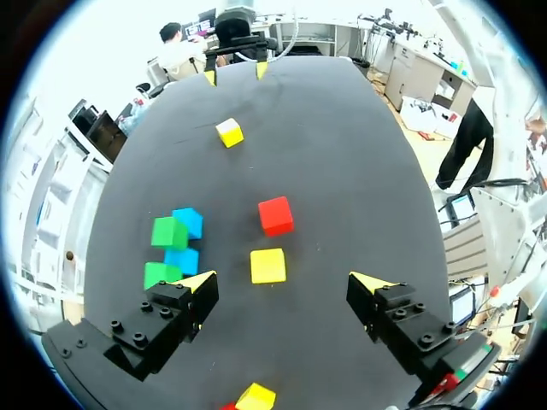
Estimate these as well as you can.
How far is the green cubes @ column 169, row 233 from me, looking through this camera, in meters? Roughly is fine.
Maybe 0.15 meters.

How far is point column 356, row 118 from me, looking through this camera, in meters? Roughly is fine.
Maybe 0.28 meters.

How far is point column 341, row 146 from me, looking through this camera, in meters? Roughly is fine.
Maybe 0.25 meters.

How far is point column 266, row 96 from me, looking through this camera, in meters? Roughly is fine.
Maybe 0.33 meters.

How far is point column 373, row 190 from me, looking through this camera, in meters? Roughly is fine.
Maybe 0.22 meters.

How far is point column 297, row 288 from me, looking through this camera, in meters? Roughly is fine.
Maybe 0.18 meters.

